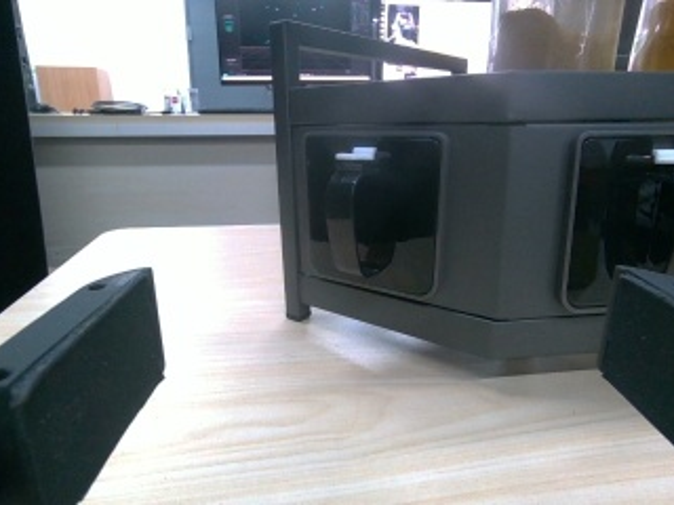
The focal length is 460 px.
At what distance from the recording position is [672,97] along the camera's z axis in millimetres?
181

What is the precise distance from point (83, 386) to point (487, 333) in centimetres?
16.7

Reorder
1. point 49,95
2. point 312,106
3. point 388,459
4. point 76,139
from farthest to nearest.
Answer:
point 49,95 > point 76,139 > point 312,106 > point 388,459

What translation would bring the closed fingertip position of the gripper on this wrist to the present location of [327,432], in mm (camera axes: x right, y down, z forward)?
(-13, 60, 58)

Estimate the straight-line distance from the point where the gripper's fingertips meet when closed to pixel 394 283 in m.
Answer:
0.105

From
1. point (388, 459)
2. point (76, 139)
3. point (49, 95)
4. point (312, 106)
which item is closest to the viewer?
point (388, 459)

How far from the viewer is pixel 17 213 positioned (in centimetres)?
114.8

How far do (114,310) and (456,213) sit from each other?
0.148 metres

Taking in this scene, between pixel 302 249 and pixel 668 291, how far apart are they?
0.607ft

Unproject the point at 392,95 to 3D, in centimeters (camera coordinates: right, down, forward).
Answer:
(2.4, -6.7, 19.7)

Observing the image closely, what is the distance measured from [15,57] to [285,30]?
1246 millimetres

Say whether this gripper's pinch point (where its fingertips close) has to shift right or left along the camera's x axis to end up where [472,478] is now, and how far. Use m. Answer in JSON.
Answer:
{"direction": "right", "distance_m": 0.036}

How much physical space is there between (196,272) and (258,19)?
1.698 m

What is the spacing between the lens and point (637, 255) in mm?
189

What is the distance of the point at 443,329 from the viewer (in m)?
0.209

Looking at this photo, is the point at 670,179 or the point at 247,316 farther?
the point at 247,316

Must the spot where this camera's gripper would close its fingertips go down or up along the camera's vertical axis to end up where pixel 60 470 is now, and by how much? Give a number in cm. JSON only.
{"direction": "down", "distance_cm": 2.1}

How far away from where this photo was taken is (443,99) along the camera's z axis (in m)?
0.185

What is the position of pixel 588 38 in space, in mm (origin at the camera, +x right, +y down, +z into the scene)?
(142, -121, 258)

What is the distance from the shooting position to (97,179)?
1504 millimetres

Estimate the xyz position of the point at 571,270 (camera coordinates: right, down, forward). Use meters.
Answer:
(0.098, 0.008, 0.191)

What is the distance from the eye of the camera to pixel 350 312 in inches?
9.42

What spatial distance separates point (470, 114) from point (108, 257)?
32.7 centimetres

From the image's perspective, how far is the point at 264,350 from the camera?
0.769 feet

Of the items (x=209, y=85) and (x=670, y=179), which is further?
(x=209, y=85)

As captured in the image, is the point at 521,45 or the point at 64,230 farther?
the point at 64,230

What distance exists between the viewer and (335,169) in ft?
0.670
